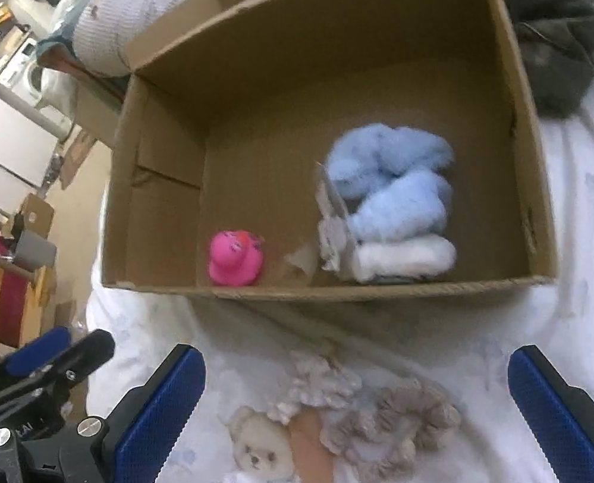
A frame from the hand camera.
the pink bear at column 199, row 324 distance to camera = no pink bear in this image
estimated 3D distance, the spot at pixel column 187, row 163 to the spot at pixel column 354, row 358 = 9.0 inches
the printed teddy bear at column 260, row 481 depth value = 8.3 inches
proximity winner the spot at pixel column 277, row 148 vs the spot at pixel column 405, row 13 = the spot at pixel column 405, row 13
